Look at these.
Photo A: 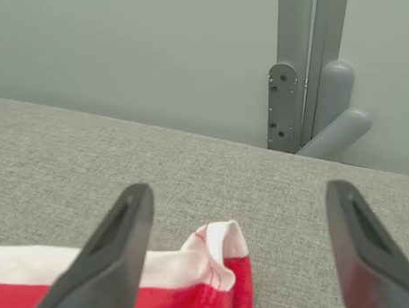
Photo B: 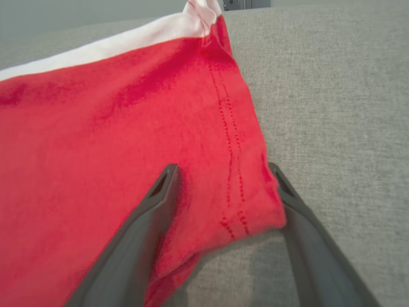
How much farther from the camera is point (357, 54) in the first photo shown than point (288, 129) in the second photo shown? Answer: 38.6 cm
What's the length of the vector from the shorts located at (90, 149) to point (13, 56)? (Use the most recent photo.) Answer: about 20.1 cm
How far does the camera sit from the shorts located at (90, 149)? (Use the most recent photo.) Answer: about 12.3 cm
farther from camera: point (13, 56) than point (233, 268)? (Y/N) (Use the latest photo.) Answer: Y
